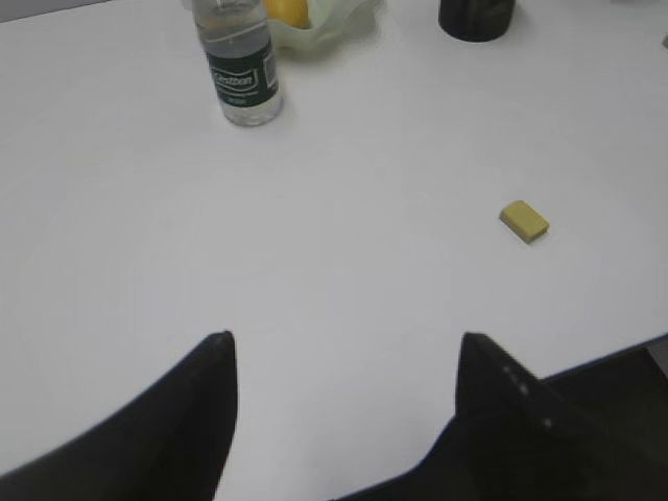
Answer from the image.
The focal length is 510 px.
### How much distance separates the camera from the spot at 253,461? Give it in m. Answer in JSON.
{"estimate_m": 0.315}

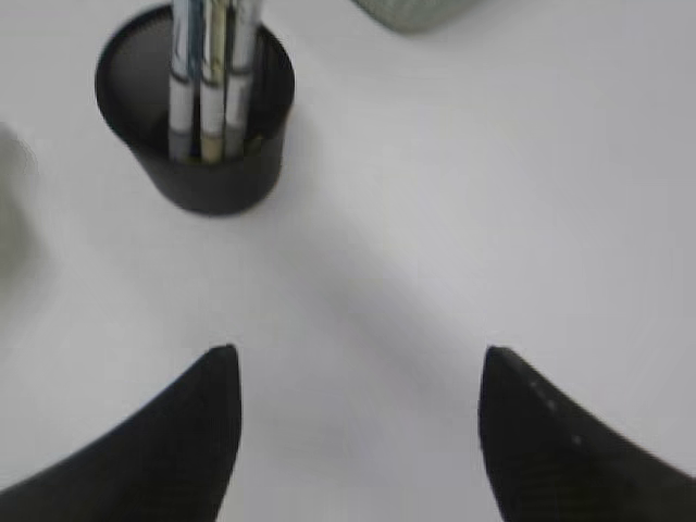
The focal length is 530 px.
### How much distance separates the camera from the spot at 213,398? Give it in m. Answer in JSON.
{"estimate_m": 0.099}

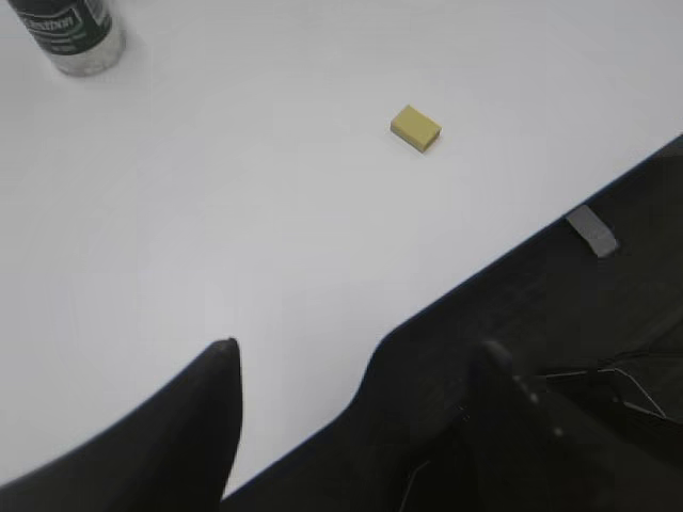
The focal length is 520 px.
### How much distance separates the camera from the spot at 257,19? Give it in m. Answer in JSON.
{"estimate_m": 0.443}

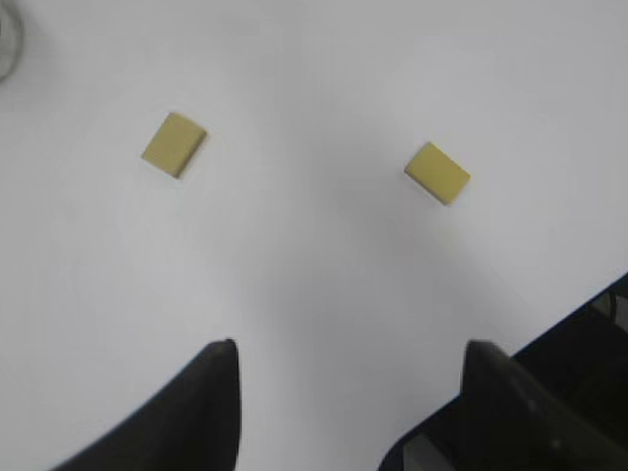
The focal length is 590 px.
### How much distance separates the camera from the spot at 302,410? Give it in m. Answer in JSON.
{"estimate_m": 0.338}

